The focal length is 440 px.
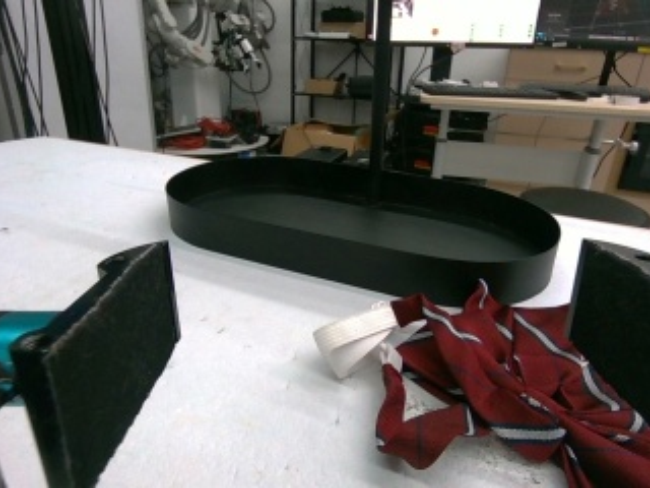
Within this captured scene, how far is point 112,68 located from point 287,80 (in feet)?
4.782

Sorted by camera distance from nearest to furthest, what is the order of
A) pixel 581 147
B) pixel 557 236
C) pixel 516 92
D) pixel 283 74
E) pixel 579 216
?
1. pixel 557 236
2. pixel 579 216
3. pixel 516 92
4. pixel 581 147
5. pixel 283 74

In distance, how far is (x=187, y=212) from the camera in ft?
0.988

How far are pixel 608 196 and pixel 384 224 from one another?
1132 millimetres

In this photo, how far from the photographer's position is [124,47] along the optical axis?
2198mm

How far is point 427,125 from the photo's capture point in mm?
2708

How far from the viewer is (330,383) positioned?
19.1 cm

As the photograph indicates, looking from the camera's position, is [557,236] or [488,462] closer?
[488,462]

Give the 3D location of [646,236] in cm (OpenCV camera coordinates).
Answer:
(26.5, -0.6, 36.1)

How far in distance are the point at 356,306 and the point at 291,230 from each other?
2.41 inches

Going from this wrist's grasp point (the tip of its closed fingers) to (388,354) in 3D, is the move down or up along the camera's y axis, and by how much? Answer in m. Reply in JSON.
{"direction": "down", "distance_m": 0.040}

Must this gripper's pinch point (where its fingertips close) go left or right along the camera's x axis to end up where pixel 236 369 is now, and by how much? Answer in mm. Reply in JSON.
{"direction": "left", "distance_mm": 48}

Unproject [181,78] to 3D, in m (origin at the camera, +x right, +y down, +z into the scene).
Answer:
(-0.948, -1.097, 2.915)

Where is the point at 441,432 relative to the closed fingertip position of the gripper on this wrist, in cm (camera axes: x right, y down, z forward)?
(2.9, 5.5, 3.1)

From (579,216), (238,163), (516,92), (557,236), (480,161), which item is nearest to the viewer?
(557,236)

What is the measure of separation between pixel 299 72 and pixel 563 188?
252.4cm

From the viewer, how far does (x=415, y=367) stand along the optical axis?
0.192 m

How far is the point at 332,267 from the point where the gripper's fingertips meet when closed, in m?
0.157

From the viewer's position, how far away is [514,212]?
343mm

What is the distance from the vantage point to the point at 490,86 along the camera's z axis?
1551 millimetres

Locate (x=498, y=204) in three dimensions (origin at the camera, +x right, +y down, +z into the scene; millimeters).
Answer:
(139, -32, 354)

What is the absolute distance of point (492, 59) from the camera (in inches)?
100.32

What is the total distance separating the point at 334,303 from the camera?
24.9 cm

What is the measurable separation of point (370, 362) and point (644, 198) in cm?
263.5

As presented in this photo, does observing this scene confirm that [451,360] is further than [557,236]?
No

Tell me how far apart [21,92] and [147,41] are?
5.264 feet
